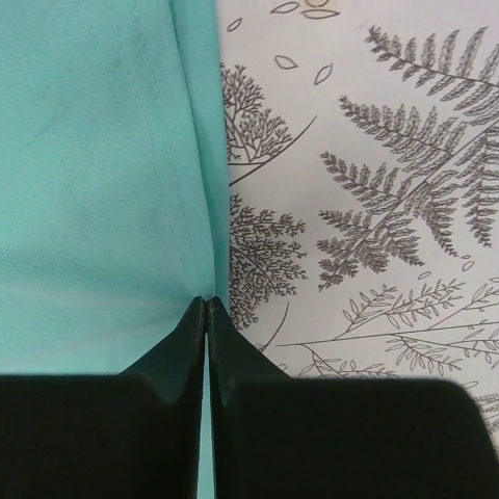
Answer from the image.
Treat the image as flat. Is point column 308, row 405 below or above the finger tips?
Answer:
Below.
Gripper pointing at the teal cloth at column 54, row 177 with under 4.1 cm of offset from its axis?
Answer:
Nope.
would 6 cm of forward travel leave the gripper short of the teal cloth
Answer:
Nope.
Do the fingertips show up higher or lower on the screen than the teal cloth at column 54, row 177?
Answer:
Lower.
